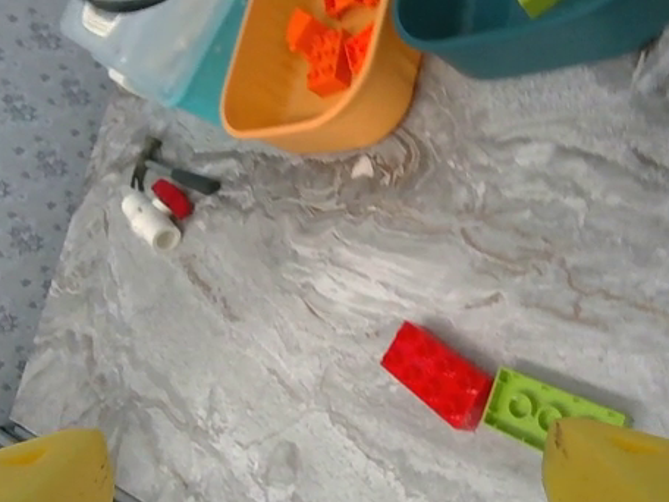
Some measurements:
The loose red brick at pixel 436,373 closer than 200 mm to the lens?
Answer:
no
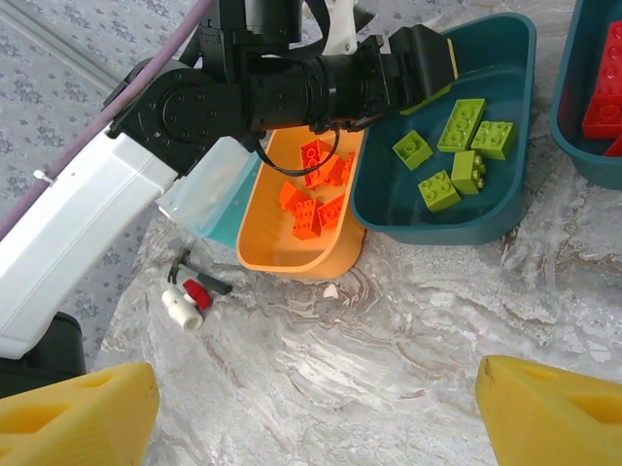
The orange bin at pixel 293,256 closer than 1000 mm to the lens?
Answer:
yes
